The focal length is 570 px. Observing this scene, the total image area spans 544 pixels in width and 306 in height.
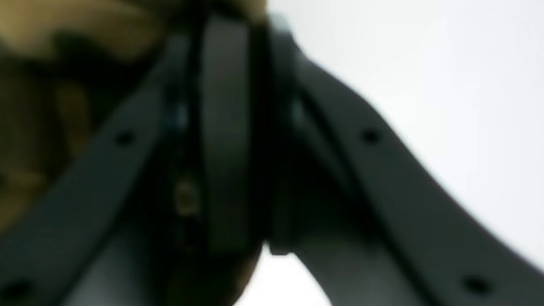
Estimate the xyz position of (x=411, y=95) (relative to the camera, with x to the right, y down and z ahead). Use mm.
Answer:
(81, -35, 337)

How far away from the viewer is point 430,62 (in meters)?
0.345

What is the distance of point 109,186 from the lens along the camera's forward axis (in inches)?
2.93

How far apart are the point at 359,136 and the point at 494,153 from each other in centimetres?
30.1

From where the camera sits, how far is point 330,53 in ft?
1.039

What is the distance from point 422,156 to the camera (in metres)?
0.337

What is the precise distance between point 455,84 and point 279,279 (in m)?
0.160

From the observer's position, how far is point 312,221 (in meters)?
0.095

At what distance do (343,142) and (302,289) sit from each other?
22.9cm

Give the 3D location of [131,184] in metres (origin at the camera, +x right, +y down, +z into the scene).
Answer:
(-0.018, 0.004, 0.075)

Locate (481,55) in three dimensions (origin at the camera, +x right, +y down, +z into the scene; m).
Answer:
(0.132, -0.062, 0.363)

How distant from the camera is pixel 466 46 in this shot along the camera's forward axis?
1.173 feet

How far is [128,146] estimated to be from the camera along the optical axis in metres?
0.082

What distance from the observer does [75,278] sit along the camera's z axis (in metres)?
0.061

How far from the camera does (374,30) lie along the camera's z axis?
0.330m
